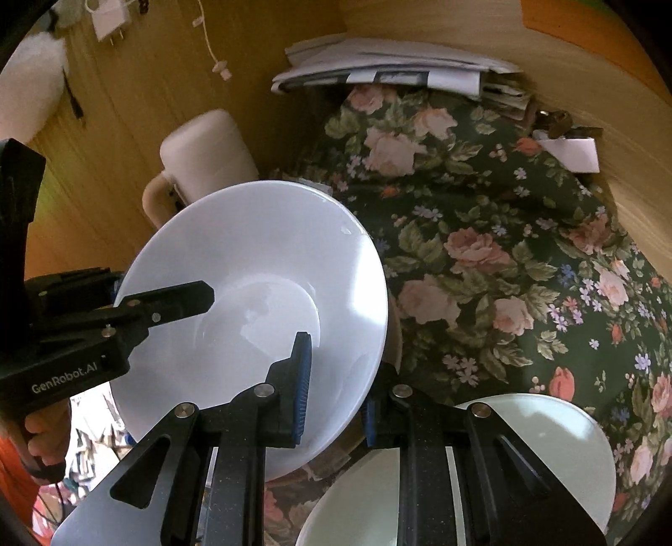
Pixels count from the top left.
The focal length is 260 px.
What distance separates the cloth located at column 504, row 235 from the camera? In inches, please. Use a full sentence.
The cloth located at column 504, row 235 lies at roughly 7.8 inches from the camera.
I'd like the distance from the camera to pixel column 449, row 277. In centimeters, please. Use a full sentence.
From where the picture was taken, pixel column 449, row 277 is about 19.1 centimeters away.
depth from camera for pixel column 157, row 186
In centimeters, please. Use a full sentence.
Pixel column 157, row 186 appears at a camera distance of 19.1 centimeters.
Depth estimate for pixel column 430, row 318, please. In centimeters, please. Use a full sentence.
Pixel column 430, row 318 sits 17.5 centimeters from the camera.
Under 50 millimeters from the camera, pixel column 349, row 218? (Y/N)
N
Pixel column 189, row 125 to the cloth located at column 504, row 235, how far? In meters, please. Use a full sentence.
The segment joining pixel column 189, row 125 and the cloth located at column 504, row 235 has a length of 0.313 meters.
